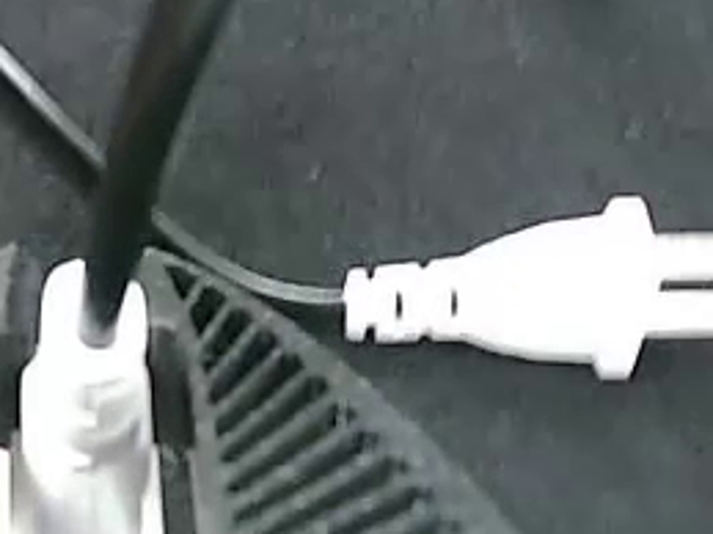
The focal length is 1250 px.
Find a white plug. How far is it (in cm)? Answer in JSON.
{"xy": [565, 290], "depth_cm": 16.0}
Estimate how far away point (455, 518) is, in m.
0.09
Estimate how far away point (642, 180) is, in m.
0.19
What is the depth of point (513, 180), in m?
0.18
